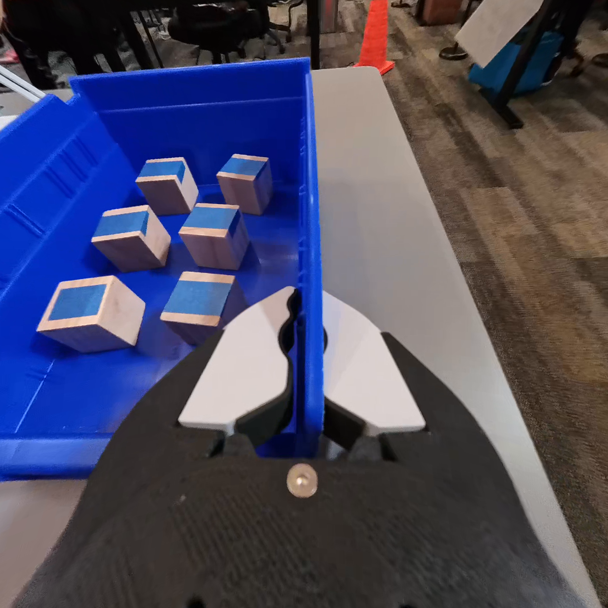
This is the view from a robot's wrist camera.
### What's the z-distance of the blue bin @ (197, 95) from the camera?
Approx. 9 inches.

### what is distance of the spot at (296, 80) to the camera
Approx. 9 inches.

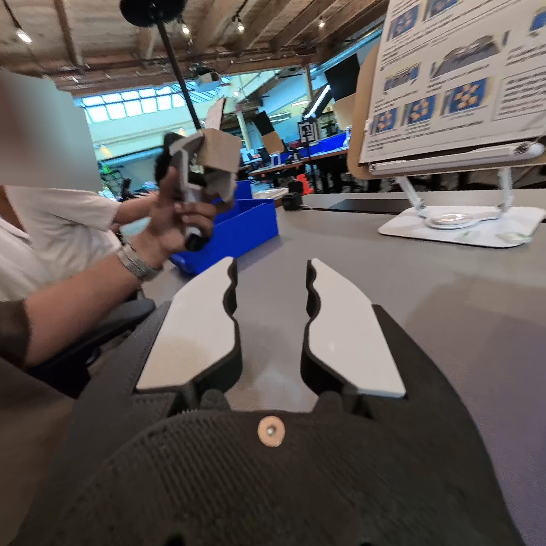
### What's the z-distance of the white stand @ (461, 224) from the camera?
Approx. 17 inches.

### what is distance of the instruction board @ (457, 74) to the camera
Approx. 13 inches.

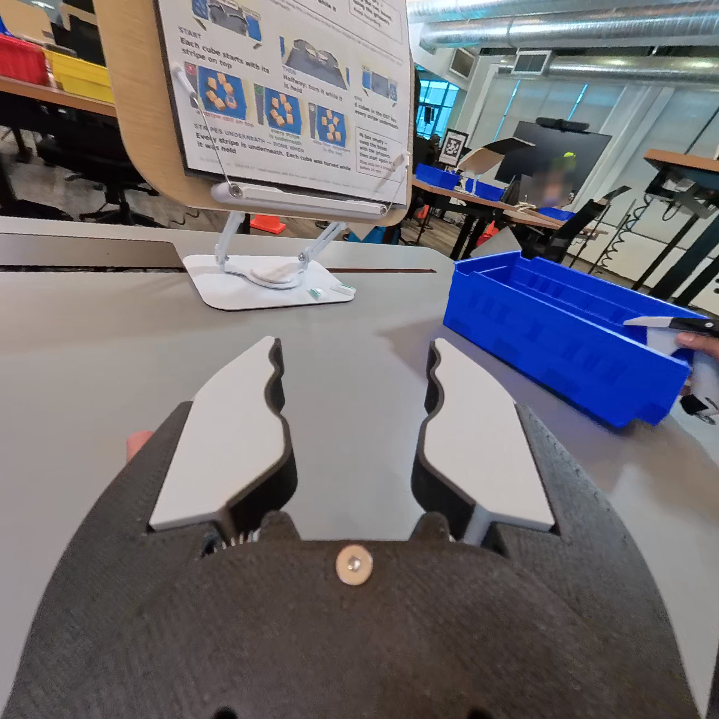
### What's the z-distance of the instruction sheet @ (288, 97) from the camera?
Approx. 12 inches.

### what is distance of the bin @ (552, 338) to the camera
Approx. 15 inches.

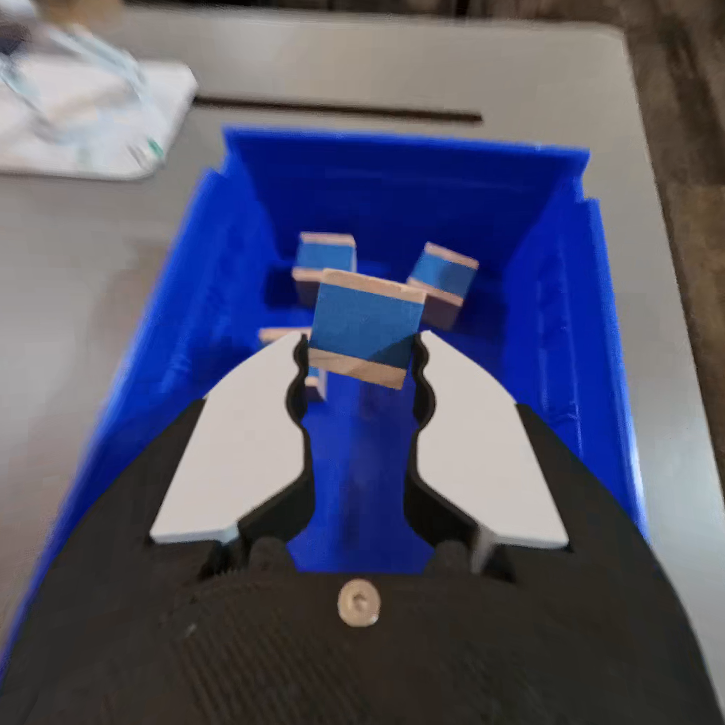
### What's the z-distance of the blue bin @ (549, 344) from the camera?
Approx. 8 inches.

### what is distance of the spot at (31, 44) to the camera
Approx. 17 inches.

